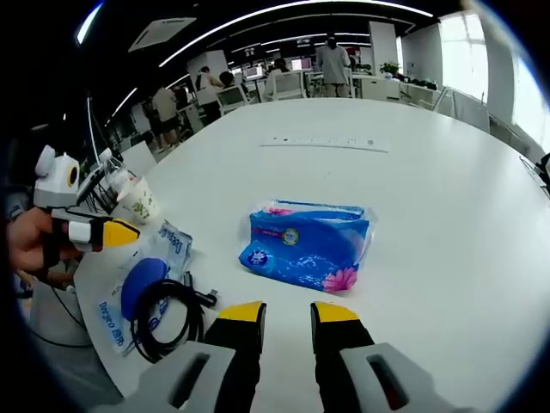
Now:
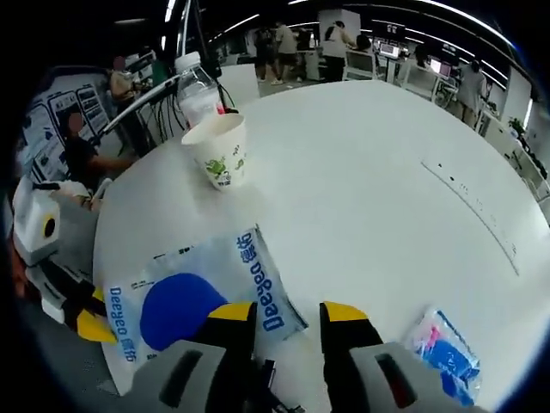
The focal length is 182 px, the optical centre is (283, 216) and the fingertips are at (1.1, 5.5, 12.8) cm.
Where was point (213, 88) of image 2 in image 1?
[123, 167]
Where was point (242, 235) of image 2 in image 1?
[160, 229]
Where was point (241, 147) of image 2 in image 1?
[147, 191]
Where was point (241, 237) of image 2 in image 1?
[160, 230]
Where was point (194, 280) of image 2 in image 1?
[143, 261]
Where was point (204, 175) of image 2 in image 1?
[134, 216]
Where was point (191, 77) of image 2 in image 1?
[109, 165]
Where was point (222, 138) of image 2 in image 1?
[135, 188]
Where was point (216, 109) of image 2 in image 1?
[129, 178]
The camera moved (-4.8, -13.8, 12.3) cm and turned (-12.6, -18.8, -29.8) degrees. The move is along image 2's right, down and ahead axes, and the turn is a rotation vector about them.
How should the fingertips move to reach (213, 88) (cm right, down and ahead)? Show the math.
In image 1: (123, 167)
Lens distortion: too large to triangulate
Estimated depth ≈ 17.5 cm
Right of the camera ≈ -8.8 cm
Down from the camera ≈ -16.2 cm
Offset = (right, down, depth) - fingertips = (-8.8, -16.2, 17.5) - (1.1, 5.5, 12.8) = (-9.9, -21.7, 4.7) cm
Is that point where the fingertips would close? no
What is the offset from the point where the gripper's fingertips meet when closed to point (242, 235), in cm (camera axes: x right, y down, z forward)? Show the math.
In image 1: (160, 229)
Lens distortion: too large to triangulate
Estimated depth ≈ 17.0 cm
Right of the camera = (x - centre x) · depth / focal length = (242 - 283) · 17.0 / 182 = -3.8 cm
Down from the camera = (y - centre y) · depth / focal length = (235 - 216) · 17.0 / 182 = 1.8 cm
Offset = (right, down, depth) - fingertips = (-3.8, 1.8, 17.0) - (1.1, 5.5, 12.8) = (-4.9, -3.7, 4.2) cm
Is that point where the fingertips would close? no
